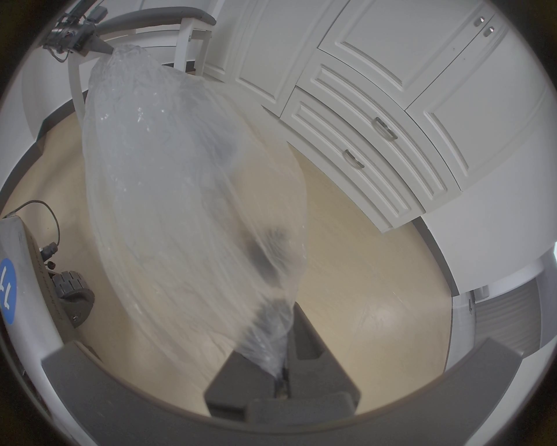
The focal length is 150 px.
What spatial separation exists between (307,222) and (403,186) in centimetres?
44.3

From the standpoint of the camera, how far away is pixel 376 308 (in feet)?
1.612

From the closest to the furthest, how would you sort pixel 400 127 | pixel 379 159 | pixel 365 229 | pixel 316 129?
pixel 400 127 → pixel 379 159 → pixel 316 129 → pixel 365 229

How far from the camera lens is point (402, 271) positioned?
67.1 cm

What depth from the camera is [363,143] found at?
51.2 cm

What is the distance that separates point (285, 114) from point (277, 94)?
105 millimetres

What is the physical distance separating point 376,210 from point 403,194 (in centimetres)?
15.1

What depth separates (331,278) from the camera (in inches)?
18.46

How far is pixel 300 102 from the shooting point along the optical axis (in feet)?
1.775

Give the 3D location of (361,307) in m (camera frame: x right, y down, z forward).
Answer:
(0.304, 0.306, 0.466)

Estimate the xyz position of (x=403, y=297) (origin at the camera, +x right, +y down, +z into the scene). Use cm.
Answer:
(64.7, 38.2, 59.3)

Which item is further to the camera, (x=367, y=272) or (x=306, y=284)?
(x=367, y=272)

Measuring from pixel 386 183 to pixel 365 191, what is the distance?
0.345 feet

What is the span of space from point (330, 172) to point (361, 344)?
2.415 ft

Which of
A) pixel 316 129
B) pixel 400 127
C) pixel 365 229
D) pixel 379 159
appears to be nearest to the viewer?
pixel 400 127

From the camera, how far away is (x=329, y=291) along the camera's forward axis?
443mm

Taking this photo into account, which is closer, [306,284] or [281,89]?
[306,284]

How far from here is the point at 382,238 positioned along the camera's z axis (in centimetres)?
70.0

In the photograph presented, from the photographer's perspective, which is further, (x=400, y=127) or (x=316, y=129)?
(x=316, y=129)

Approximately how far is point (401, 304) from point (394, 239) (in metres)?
0.374

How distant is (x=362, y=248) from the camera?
0.596 m

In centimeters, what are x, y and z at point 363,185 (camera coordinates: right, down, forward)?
(38.4, -17.4, 62.1)

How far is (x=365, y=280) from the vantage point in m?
0.528
